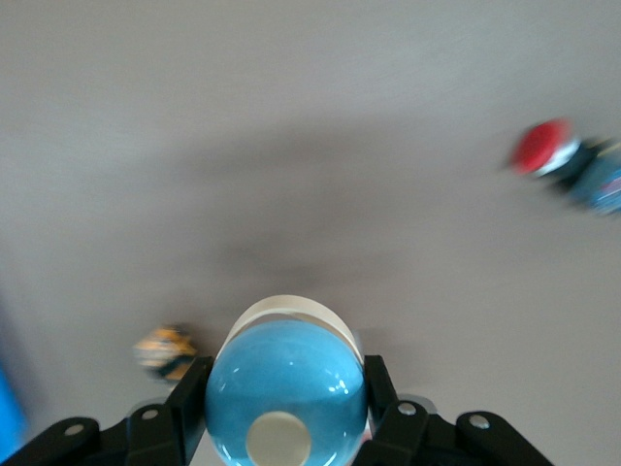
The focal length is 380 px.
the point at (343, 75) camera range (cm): 27.5
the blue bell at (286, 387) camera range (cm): 11.5
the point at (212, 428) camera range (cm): 12.3
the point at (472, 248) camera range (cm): 30.4
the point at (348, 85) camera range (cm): 27.7
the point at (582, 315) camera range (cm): 30.9
